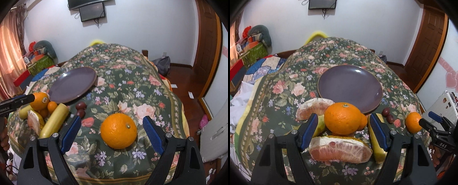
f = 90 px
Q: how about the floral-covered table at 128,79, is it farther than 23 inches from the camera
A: No
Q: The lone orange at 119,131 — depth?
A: Around 5.0 inches.
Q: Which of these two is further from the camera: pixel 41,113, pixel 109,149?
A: The more distant is pixel 41,113.
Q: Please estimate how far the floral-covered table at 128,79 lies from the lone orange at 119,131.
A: Roughly 7.9 inches in a straight line.
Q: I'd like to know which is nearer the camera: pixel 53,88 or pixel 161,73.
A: Pixel 53,88 is in front.
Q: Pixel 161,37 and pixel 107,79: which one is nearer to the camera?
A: Pixel 107,79, by the look of it.
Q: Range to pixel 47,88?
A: About 11.9 inches.
